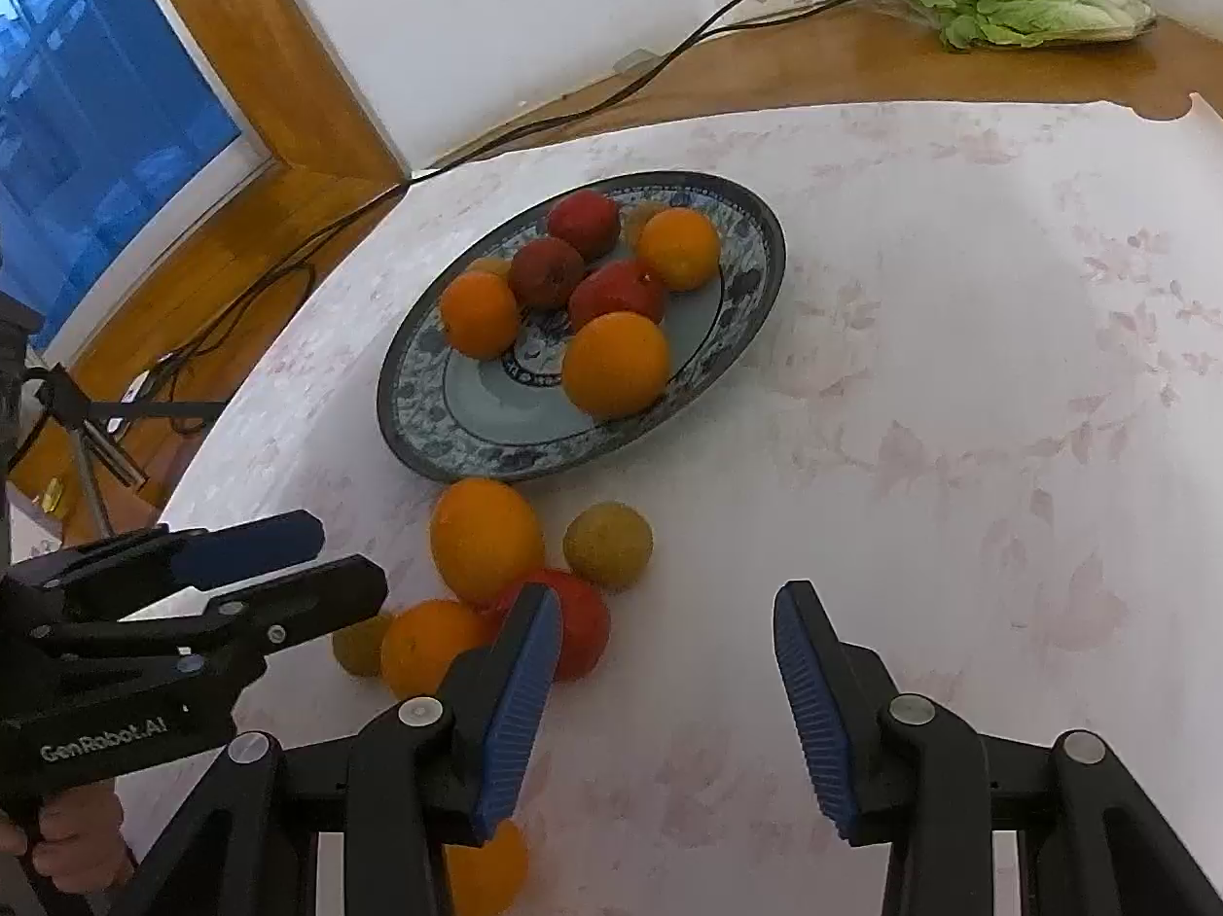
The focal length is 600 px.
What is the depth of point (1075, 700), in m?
0.11
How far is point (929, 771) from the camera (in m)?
0.06
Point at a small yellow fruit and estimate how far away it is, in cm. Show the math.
Pixel: (607, 546)
Edge pixels: (570, 524), (647, 562)
Size in the image = sqrt((647 - 570)^2 + (562 - 524)^2) = 86 px
Actual size: about 2.3 cm
Distance from the camera = focal length * actual size / size in the image = 600 * 2.3 / 86 = 16.0 cm
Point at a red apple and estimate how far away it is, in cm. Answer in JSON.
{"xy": [585, 218], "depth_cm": 24.3}
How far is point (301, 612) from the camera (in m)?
0.13
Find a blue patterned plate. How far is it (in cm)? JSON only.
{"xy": [455, 415], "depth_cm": 22.6}
